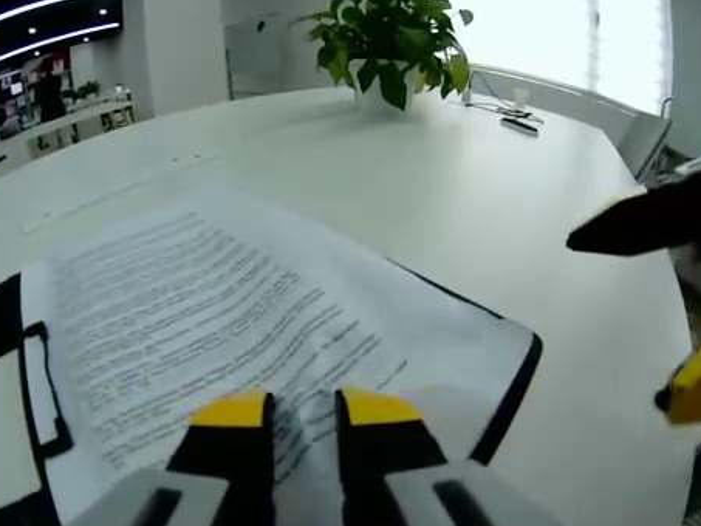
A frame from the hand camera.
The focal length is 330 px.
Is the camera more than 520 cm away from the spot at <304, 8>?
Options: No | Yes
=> No
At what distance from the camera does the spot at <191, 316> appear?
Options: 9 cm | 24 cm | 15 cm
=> 15 cm
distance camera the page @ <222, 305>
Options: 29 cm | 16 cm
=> 16 cm
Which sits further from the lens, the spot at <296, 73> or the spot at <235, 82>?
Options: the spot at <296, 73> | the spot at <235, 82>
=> the spot at <235, 82>
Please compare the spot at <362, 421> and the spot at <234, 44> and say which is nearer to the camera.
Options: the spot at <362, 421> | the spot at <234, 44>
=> the spot at <362, 421>
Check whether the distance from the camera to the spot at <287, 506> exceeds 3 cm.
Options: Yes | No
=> Yes
